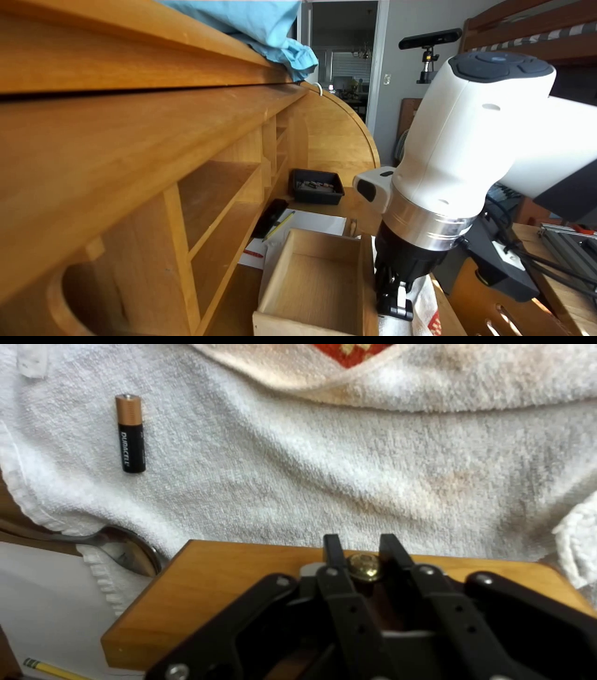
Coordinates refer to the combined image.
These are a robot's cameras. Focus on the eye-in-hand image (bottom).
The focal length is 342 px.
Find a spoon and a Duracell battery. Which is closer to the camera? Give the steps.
Spoon: pixel (132, 554), depth ≈ 26.7 cm
Duracell battery: pixel (131, 437), depth ≈ 21.7 cm
Compare the depths: 21.7 < 26.7
Answer: Duracell battery
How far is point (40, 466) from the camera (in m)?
0.250
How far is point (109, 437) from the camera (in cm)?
23.2
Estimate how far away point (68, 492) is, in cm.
24.9
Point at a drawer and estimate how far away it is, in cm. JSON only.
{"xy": [201, 591], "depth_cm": 15.9}
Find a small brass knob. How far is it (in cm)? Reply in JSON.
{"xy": [364, 568], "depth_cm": 14.5}
